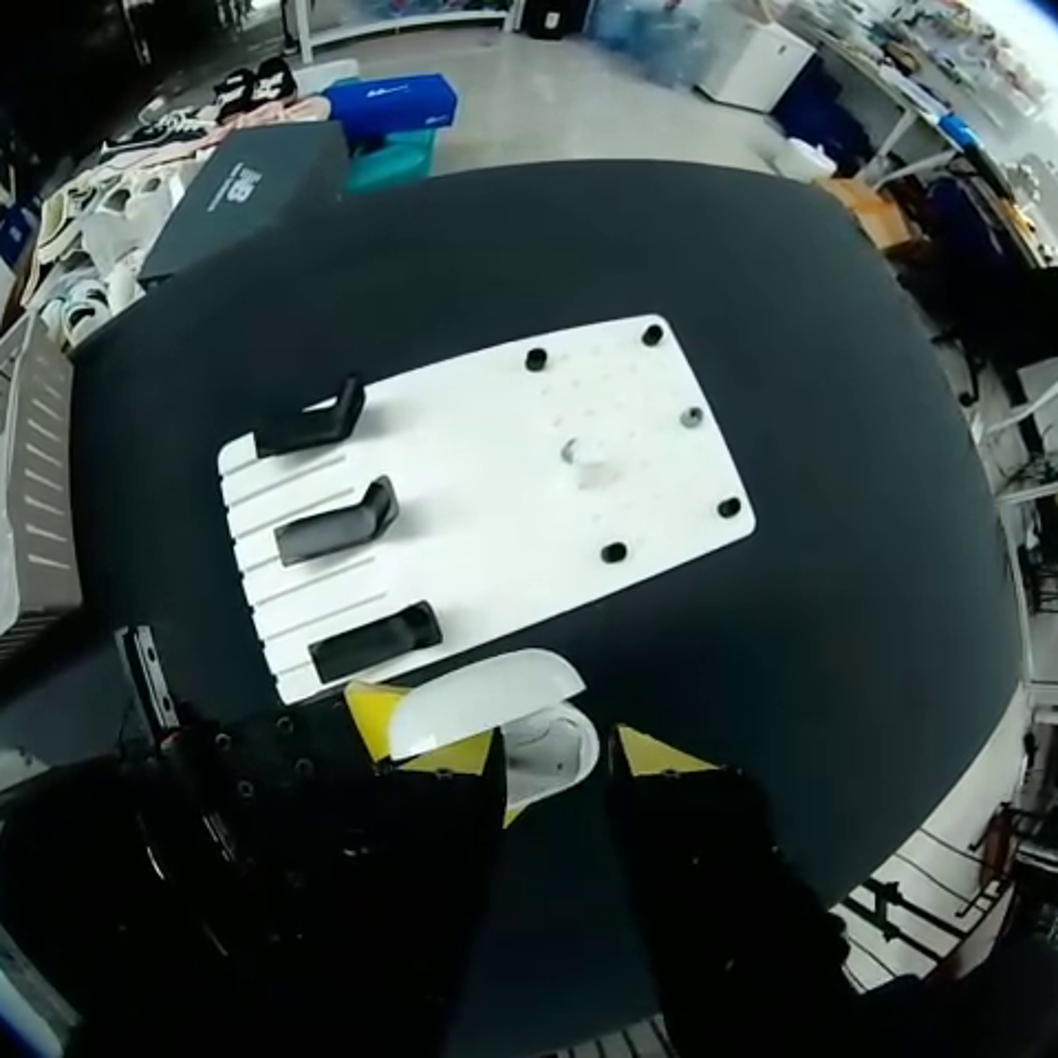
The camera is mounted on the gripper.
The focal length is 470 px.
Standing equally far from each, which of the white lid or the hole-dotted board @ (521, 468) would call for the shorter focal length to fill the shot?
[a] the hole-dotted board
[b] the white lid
a

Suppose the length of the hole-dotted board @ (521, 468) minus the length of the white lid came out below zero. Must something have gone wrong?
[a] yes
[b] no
a

